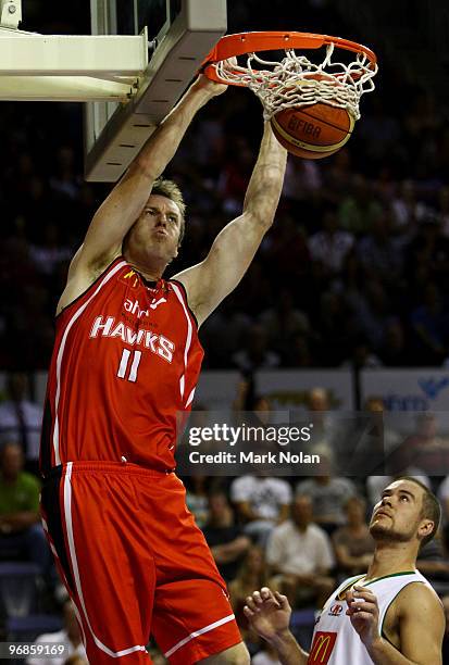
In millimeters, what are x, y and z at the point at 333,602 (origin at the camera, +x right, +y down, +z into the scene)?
(408, 1015, 7477)

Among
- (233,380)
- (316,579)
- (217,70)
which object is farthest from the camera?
(233,380)

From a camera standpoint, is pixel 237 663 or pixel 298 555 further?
pixel 298 555

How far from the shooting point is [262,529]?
12786mm

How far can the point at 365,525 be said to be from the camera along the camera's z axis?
40.5 feet

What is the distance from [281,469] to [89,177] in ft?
6.24

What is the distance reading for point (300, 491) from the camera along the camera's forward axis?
505 inches

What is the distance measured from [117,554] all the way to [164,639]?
0.44 meters

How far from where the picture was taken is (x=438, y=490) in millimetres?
12013

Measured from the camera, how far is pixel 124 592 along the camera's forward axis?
6.49 metres

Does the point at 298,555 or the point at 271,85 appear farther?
the point at 298,555

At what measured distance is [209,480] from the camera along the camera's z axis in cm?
1312

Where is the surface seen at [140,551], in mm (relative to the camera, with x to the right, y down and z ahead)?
(-275, 719, 6530)

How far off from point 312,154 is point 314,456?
7.86 feet

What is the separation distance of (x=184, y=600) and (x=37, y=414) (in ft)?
26.4

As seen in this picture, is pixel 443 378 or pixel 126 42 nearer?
pixel 126 42

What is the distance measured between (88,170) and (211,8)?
206 centimetres

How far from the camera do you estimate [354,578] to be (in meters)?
7.74

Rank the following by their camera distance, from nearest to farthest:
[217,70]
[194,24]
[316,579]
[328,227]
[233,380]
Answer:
[194,24] → [217,70] → [316,579] → [233,380] → [328,227]

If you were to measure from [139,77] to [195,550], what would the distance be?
164 centimetres

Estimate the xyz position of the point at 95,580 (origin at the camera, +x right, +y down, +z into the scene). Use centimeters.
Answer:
(-42, 81, 649)

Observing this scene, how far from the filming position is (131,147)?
24.3ft

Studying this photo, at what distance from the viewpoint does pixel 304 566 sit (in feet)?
41.0
